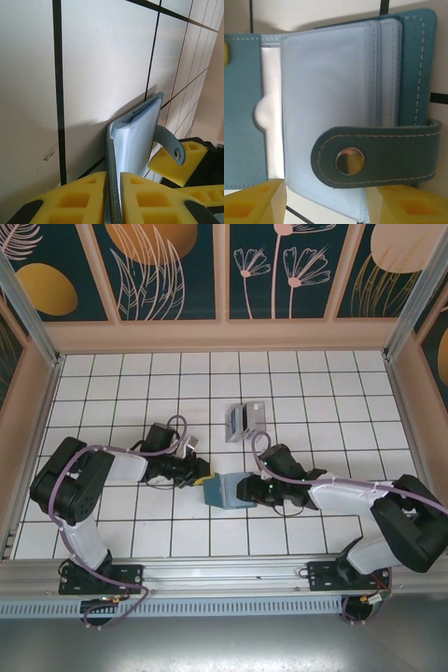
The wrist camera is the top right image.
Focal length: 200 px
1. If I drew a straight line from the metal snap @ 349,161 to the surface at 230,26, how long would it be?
Approx. 15.3 centimetres
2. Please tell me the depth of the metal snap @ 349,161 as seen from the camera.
Approx. 7.0 centimetres
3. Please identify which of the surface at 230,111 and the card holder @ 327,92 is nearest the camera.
The card holder @ 327,92
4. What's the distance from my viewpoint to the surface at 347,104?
Approx. 9.3 centimetres
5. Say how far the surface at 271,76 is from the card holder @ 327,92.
Approx. 4.8 centimetres
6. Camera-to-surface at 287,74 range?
Approx. 11.3 centimetres
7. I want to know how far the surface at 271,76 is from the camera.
Approx. 12.5 centimetres
